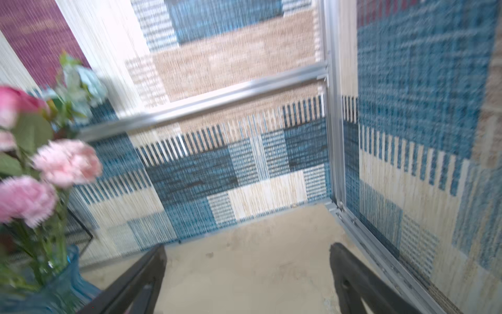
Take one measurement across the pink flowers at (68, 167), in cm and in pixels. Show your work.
True size ≈ 6.6 cm
Edges: (62, 140), (72, 185)
Size in pixels = √((72 - 62)² + (185 - 140)²) = 46 px
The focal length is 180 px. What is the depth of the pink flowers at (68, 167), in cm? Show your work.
Depth = focal length · true size / size in pixels = 180 · 6.6 / 46 = 25.8 cm
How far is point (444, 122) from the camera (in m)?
0.24
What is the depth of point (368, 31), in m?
0.33
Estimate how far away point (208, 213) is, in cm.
59.6
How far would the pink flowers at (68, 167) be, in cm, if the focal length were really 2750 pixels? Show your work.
Depth = focal length · true size / size in pixels = 2750 · 6.6 / 46 = 394.6 cm
